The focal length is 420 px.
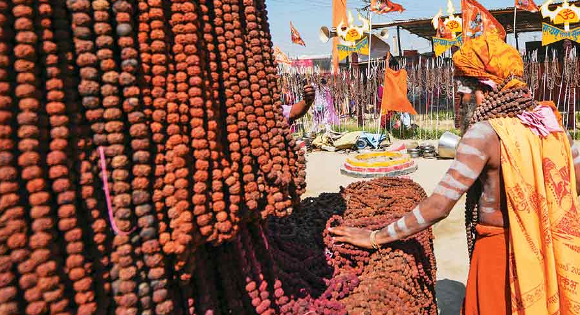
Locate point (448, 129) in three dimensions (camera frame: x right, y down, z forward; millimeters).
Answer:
(5628, -988, 14872)

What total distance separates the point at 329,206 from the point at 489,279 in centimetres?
108

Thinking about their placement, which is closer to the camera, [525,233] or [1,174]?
[1,174]

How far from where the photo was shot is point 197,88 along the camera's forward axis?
1243 millimetres

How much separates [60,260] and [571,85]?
15107 mm

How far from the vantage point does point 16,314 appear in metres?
0.93

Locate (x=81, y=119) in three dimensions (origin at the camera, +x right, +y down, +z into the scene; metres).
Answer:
(-0.52, -0.09, 1.07)

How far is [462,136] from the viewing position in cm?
196

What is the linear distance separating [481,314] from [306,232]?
0.96 m

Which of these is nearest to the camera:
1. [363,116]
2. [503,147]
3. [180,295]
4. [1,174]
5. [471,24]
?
[1,174]

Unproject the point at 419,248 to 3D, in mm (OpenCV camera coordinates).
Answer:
(770, 541, 2492)

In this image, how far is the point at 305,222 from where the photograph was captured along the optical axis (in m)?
2.50

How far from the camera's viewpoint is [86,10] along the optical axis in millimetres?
1062

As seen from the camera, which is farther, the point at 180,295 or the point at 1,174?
the point at 180,295

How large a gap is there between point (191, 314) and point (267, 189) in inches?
19.1

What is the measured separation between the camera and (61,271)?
100 cm

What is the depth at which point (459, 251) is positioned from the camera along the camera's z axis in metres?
4.70

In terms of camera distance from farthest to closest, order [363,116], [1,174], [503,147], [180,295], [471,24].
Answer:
[363,116] > [471,24] > [503,147] > [180,295] > [1,174]

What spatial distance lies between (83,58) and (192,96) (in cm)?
30

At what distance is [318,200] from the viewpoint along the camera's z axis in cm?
290

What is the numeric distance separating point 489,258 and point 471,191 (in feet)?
1.10

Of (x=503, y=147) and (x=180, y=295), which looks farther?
(x=503, y=147)

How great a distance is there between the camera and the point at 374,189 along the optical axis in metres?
3.05
